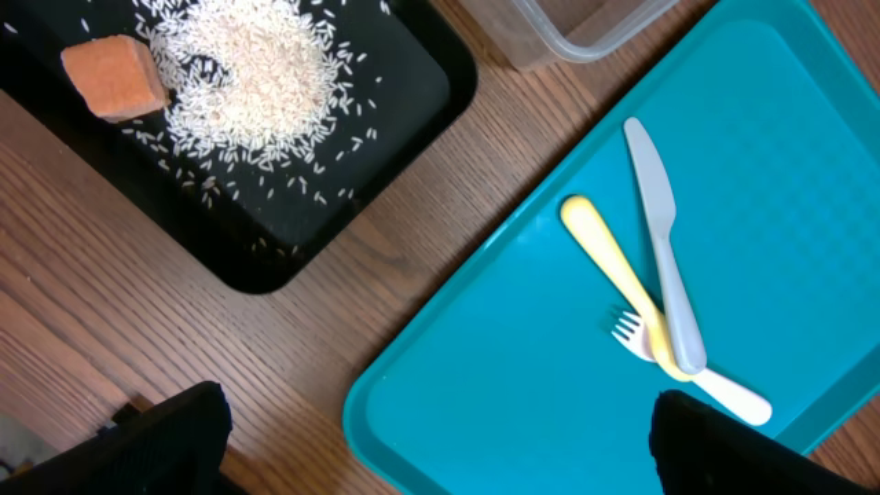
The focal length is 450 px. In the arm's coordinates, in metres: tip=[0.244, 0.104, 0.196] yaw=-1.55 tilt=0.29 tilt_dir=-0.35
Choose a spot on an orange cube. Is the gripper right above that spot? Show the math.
Orange cube: at (107, 63)
Spot straight below the gripper: (406, 243)
Error right in the image: about -0.158 m
Error up in the image: about 0.101 m
Image right, in the arm's axes = (cos(yaw), sin(yaw)) = (cos(-1.55), sin(-1.55)) = (0.021, -1.000)
Image up, in the arm's axes = (-sin(yaw), cos(yaw)) = (1.000, 0.021)
Move = error right * image right + error up * image up = -0.158 * (0.021, -1.000) + 0.101 * (1.000, 0.021) = (0.098, 0.160) m
New position = tip + move = (0.244, 0.104) + (0.098, 0.160) = (0.342, 0.264) m
Distance to move = sqrt(0.098^2 + 0.160^2) = 0.188 m
Lined up (within 0.02 m)? 0.188 >= 0.02, so no
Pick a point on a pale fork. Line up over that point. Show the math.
Pale fork: at (747, 404)
Spot straight below the gripper: (406, 243)
Error right in the image: about 0.257 m
Error up in the image: about -0.124 m
Image right, in the arm's axes = (cos(yaw), sin(yaw)) = (cos(-1.55), sin(-1.55)) = (0.021, -1.000)
Image up, in the arm's axes = (-sin(yaw), cos(yaw)) = (1.000, 0.021)
Move = error right * image right + error up * image up = 0.257 * (0.021, -1.000) + (-0.124) * (1.000, 0.021) = (-0.119, -0.260) m
New position = tip + move = (0.244, 0.104) + (-0.119, -0.260) = (0.125, -0.156) m
Distance to move = sqrt((-0.119)^2 + (-0.260)^2) = 0.286 m
Lined up before moving (within 0.02 m)? 0.286 >= 0.02, so no
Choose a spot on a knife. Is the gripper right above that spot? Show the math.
Knife: at (657, 201)
Spot straight below the gripper: (406, 243)
Error right in the image: about 0.169 m
Error up in the image: about 0.028 m
Image right, in the arm's axes = (cos(yaw), sin(yaw)) = (cos(-1.55), sin(-1.55)) = (0.021, -1.000)
Image up, in the arm's axes = (-sin(yaw), cos(yaw)) = (1.000, 0.021)
Move = error right * image right + error up * image up = 0.169 * (0.021, -1.000) + 0.028 * (1.000, 0.021) = (0.032, -0.168) m
New position = tip + move = (0.244, 0.104) + (0.032, -0.168) = (0.276, -0.064) m
Distance to move = sqrt(0.032^2 + (-0.168)^2) = 0.171 m
Lined up (within 0.02 m)? 0.171 >= 0.02, so no
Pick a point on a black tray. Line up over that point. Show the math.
Black tray: at (255, 238)
Spot straight below the gripper: (406, 243)
Error right in the image: about -0.096 m
Error up in the image: about 0.004 m
Image right, in the arm's axes = (cos(yaw), sin(yaw)) = (cos(-1.55), sin(-1.55)) = (0.021, -1.000)
Image up, in the arm's axes = (-sin(yaw), cos(yaw)) = (1.000, 0.021)
Move = error right * image right + error up * image up = -0.096 * (0.021, -1.000) + 0.004 * (1.000, 0.021) = (0.002, 0.096) m
New position = tip + move = (0.244, 0.104) + (0.002, 0.096) = (0.246, 0.200) m
Distance to move = sqrt(0.002^2 + 0.096^2) = 0.096 m
Lined up before moving (within 0.02 m)? 0.096 >= 0.02, so no
